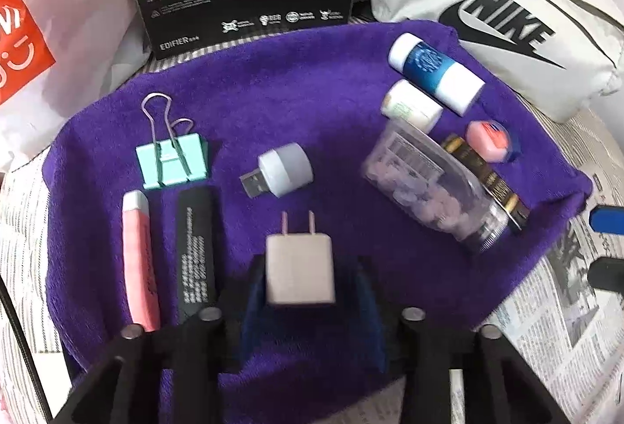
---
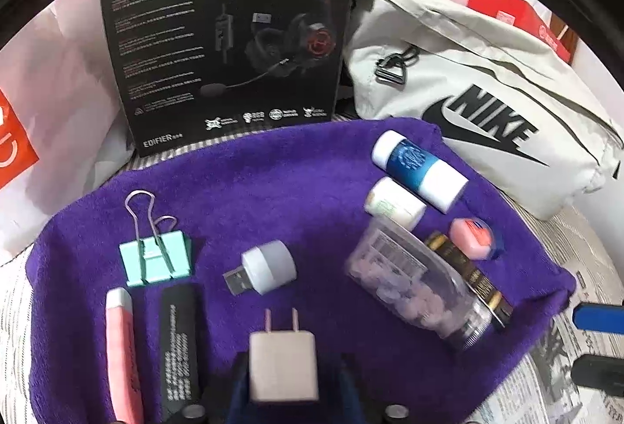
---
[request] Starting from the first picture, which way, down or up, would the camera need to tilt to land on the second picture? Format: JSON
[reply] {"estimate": "up"}
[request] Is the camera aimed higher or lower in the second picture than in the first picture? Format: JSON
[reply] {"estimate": "higher"}
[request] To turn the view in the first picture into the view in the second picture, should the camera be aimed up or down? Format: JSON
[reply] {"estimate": "up"}
